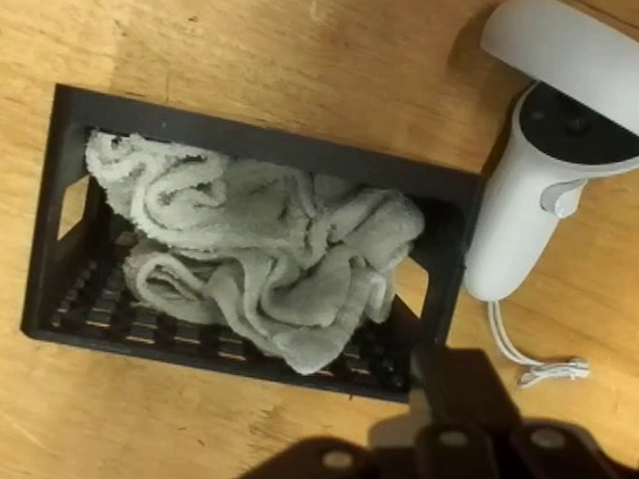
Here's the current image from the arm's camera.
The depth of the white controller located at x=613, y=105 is 0.303 m.
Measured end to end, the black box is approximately 0.132 m.
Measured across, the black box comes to 0.079 m.
